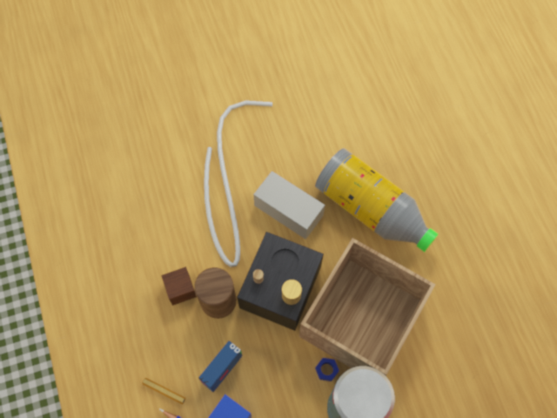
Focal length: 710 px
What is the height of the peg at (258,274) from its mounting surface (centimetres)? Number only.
1.9
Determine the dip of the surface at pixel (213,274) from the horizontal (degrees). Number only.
0
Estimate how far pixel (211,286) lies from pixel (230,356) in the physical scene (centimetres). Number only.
8.8
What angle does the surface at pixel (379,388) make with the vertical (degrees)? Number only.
90
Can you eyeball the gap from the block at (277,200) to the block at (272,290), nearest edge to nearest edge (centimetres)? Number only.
2.8
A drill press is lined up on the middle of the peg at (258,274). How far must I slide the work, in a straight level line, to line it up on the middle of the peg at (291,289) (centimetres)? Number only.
4.6
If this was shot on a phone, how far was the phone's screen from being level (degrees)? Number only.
22
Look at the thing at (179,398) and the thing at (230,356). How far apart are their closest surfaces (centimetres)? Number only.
2.6
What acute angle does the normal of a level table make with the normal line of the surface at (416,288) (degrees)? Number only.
90
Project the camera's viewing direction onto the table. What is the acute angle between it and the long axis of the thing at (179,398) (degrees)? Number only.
64
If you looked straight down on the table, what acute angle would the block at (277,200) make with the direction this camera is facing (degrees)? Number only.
55
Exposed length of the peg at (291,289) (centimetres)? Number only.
2.8
